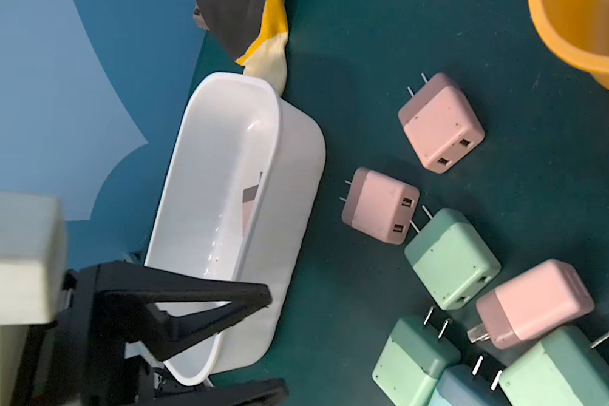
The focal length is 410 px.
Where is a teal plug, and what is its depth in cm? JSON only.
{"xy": [450, 257], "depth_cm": 24.3}
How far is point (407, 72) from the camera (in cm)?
31.0
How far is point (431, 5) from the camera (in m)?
0.30
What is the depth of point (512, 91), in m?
0.26
